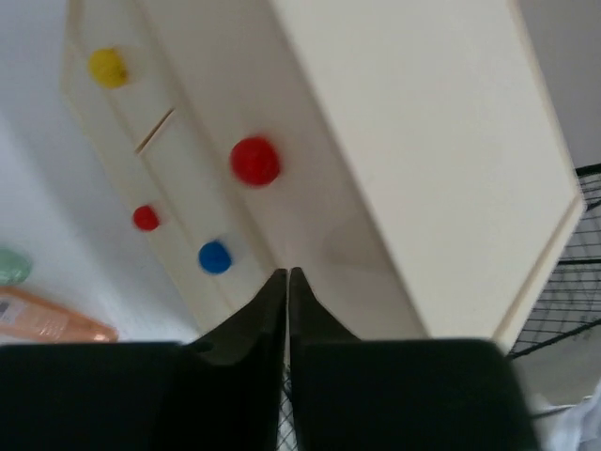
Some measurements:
Q1. If this photo were mirrored horizontally, which would appear on the right, the yellow cap at x=107, y=68 or the blue cap at x=213, y=256?
[A] the yellow cap
[B] the blue cap
A1. [A]

Q2. From the viewpoint of someone facing the lens, which side is the pale green bottle at x=15, y=267 on when compared to the blue cap at x=213, y=256, left or right?
[A] left
[B] right
A2. [B]

Q3. Someone behind the camera has a finger on the pale green bottle at x=15, y=267. Should I tell them to slide it right or left to reach the yellow cap at x=107, y=68?
[A] right
[B] left
A3. [A]

Q4. If the photo is revealed on screen with a downward wipe, which of the yellow cap at x=107, y=68 or the blue cap at x=213, y=256 shows up first?
[A] the yellow cap
[B] the blue cap
A4. [A]

